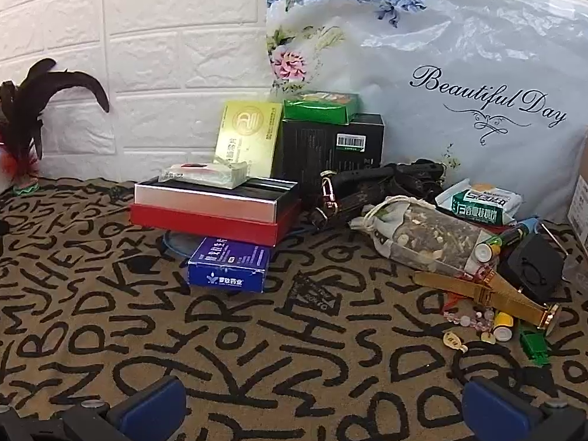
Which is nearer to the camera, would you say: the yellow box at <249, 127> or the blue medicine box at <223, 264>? The blue medicine box is nearer the lens.
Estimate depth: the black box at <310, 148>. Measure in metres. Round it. Around 0.42 m.
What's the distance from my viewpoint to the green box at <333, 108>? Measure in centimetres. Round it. About 39 cm.
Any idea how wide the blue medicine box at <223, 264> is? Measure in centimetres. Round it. It measures about 6 cm.
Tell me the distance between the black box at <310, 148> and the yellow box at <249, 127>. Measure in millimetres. I get 78 mm.
